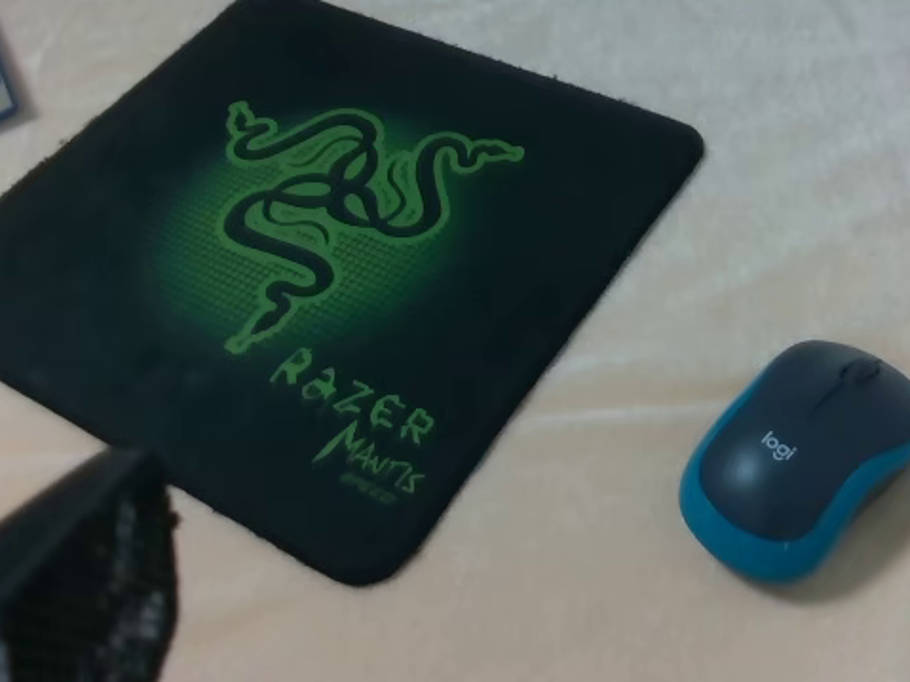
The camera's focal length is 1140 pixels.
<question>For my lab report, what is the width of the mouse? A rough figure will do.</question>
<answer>5 cm</answer>
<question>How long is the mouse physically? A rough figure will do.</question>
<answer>9 cm</answer>
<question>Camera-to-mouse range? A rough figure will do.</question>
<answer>37 cm</answer>
